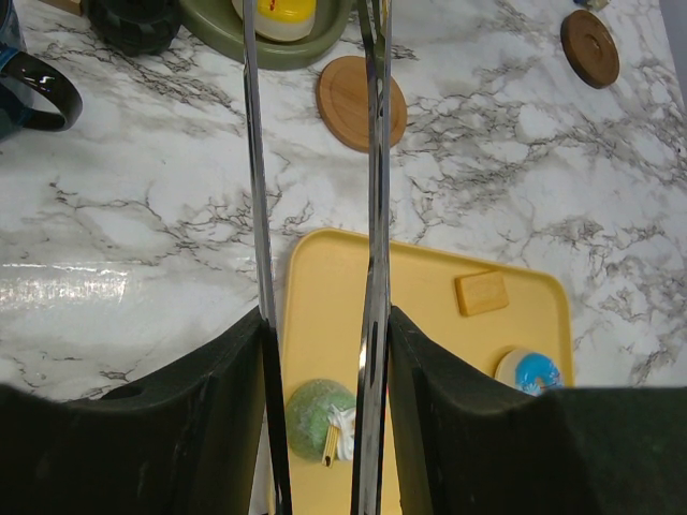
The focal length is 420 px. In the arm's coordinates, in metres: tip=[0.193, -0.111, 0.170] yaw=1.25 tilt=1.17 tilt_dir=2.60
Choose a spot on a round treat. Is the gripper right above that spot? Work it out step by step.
Round treat: at (308, 407)
Spot straight below the gripper: (229, 339)
Error right in the image ≈ 0.049 m
Error up in the image ≈ -0.044 m
Image right, in the arm's axes = (cos(yaw), sin(yaw)) = (cos(1.25), sin(1.25)) = (0.315, 0.949)
Image up, in the arm's axes = (-sin(yaw), cos(yaw)) = (-0.949, 0.315)
Move = error right × image right + error up × image up = 0.049 × (0.315, 0.949) + (-0.044) × (-0.949, 0.315) = (0.057, 0.033) m
Goal = tip + move = (0.193, -0.111) + (0.057, 0.033) = (0.250, -0.078) m
Length of the move = √(0.057² + 0.033²) = 0.066 m
Lined up (within 0.02 m)? 0.066 ≥ 0.02, so no
